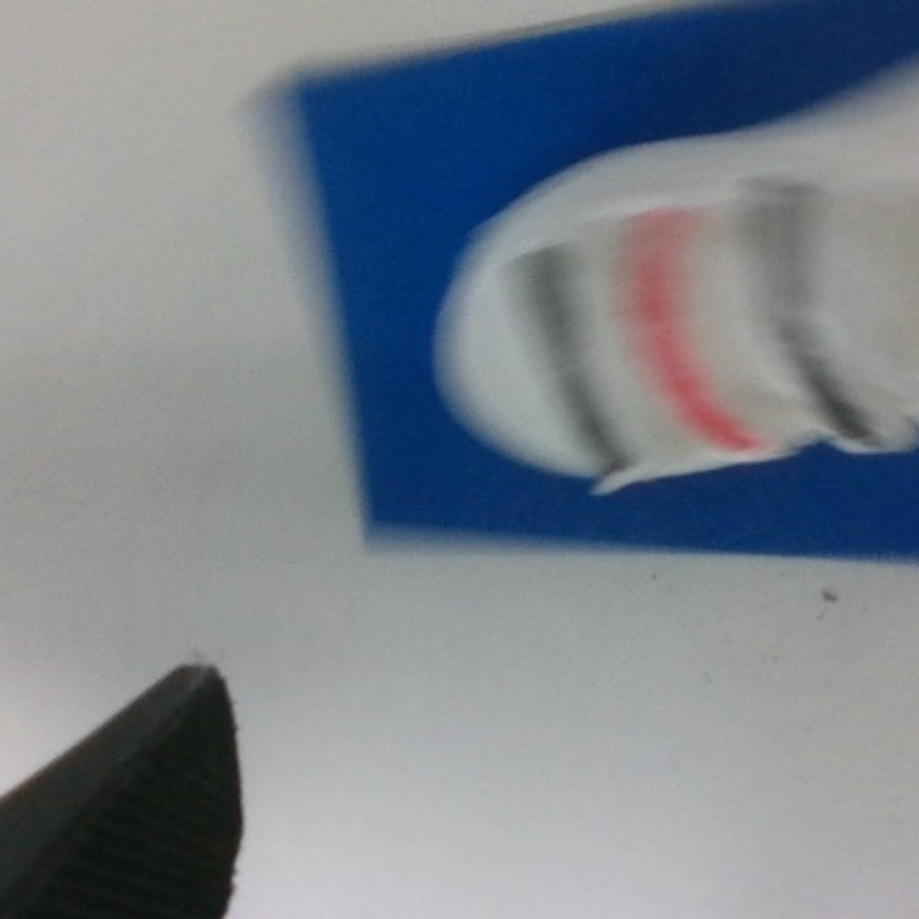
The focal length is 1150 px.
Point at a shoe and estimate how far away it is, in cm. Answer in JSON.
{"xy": [828, 256], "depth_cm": 18.6}
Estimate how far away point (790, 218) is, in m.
0.186
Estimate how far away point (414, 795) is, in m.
0.264
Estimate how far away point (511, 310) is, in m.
0.209
